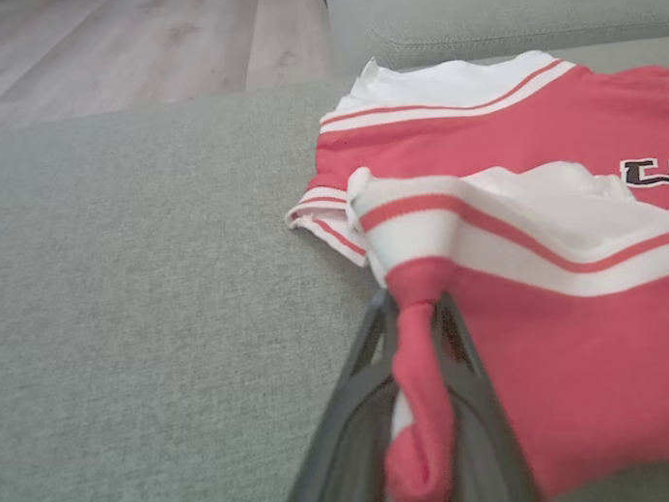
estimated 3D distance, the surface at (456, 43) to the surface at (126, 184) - 0.41 meters
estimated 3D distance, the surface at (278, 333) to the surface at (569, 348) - 0.10 meters
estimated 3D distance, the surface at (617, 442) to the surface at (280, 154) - 0.21 meters
